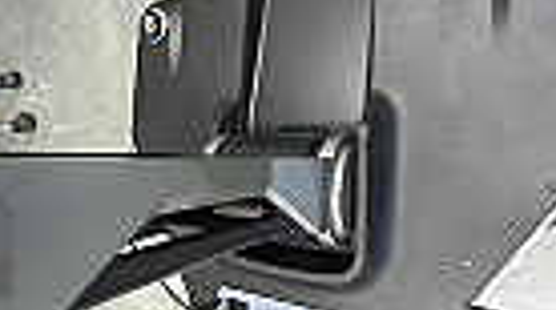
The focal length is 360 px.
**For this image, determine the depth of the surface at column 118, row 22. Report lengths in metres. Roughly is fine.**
1.05 m

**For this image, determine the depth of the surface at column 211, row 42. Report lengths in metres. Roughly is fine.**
0.56 m

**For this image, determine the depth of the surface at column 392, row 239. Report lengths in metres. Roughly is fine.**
0.39 m

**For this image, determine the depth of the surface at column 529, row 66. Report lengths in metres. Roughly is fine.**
0.35 m

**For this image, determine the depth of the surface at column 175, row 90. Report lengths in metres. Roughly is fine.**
0.59 m

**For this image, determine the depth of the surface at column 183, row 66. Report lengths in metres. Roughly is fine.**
0.58 m

